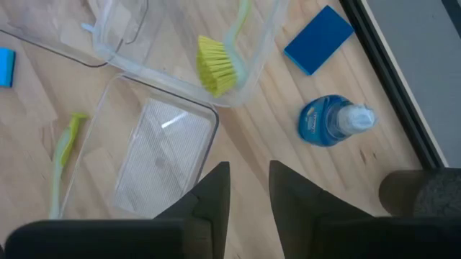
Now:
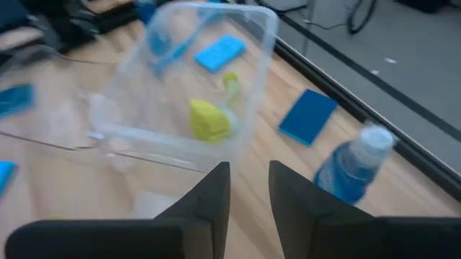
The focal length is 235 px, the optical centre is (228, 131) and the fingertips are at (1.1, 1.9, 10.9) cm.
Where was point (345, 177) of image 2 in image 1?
[325, 130]
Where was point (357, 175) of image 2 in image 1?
[334, 134]
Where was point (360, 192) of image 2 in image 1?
[333, 143]
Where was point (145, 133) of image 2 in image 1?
[152, 71]
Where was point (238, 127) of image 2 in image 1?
[245, 78]
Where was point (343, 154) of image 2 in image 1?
[331, 111]
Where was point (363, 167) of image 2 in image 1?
[340, 132]
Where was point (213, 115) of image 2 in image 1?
[220, 69]
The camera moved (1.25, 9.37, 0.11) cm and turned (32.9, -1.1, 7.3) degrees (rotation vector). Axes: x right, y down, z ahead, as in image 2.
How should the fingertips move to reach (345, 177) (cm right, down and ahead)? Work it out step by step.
Match in image 1: (325, 130)
Lens distortion: small
Without the rotation = (325, 130) rotated by (-32.9, 1.1, -7.3) degrees = (356, 265)
Disparity in y = 265 - 177 = 88 px
Pixels from centre = 265 - 131 = 134 px
Depth = (focal length * move down - pixels from centre * move ahead) / disparity = (235 * 9.37 - 134 * 0.11) / 88 = (2201.95 - 14.74) / 88 = 2187.21 / 88 = 24.9 cm
Right of the camera = (x - centre x) * depth / focal length = (345 - 228) * 24.9 / 235 = 12.4 cm
Down from the camera = (y - centre y) * depth / focal length = (177 - 131) * 24.9 / 235 = 4.9 cm
Offset = (right, down, depth) - fingertips = (12.4, 4.9, 24.9) - (1.1, 1.9, 10.9) = (11.3, 3.0, 14.0) cm
Would the fingertips close on that exact spot? no
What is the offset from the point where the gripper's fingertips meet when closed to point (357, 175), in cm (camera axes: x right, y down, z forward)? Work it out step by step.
Match in image 1: (334, 134)
Lens distortion: small
Without the rotation = (334, 134) rotated by (-32.9, 1.1, -7.3) degrees = (368, 269)
Disparity in y = 269 - 175 = 94 px
Pixels from centre = 269 - 131 = 138 px
Depth = (focal length * move down - pixels from centre * move ahead) / disparity = (235 * 9.37 - 138 * 0.11) / 94 = (2201.95 - 15.18) / 94 = 2186.77 / 94 = 23.3 cm
Right of the camera ~ 13.0 cm
Down from the camera ~ 4.4 cm
Offset = (right, down, depth) - fingertips = (13.0, 4.4, 23.3) - (1.1, 1.9, 10.9) = (11.9, 2.5, 12.4) cm
Would the fingertips close on that exact spot? no
